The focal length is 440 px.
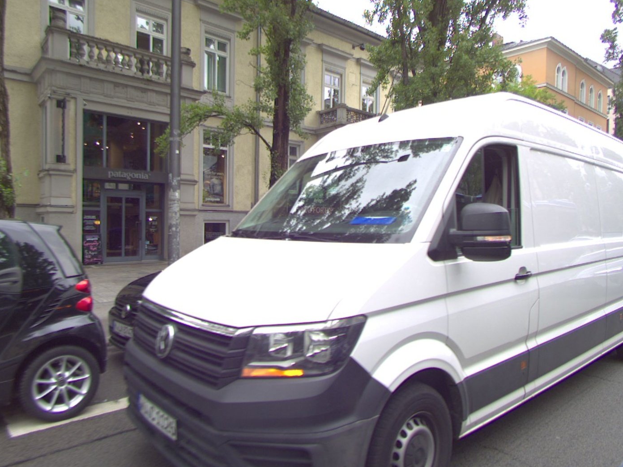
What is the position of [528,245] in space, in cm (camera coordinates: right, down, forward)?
(153, 8, 320)

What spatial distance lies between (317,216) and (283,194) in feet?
2.86

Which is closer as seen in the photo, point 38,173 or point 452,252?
point 452,252

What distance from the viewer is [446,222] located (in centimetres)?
248

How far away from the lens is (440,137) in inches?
114

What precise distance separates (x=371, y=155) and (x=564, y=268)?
178cm

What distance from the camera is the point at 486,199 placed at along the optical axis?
9.65 feet

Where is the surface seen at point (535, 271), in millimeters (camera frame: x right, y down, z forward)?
(1589, 260, 3223)

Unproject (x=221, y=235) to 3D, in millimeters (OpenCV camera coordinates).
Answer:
(-714, 16, 3514)

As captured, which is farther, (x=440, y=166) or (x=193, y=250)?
(x=193, y=250)

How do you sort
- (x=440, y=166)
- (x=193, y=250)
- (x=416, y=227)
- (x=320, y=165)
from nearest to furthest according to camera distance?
(x=416, y=227), (x=440, y=166), (x=193, y=250), (x=320, y=165)

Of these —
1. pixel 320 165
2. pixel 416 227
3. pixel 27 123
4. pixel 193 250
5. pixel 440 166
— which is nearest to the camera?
pixel 416 227

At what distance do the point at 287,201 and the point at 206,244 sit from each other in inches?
37.9

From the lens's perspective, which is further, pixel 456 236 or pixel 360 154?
pixel 360 154

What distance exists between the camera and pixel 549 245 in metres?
3.43

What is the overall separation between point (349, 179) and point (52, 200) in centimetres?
1087

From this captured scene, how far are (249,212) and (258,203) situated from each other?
128 millimetres

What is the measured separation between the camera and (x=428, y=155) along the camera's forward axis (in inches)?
104

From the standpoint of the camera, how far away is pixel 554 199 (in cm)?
359

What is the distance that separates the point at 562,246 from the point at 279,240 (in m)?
2.33

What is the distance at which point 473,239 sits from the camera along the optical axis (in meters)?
2.47

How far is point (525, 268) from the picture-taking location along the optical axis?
3144 mm

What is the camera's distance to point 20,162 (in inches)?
515
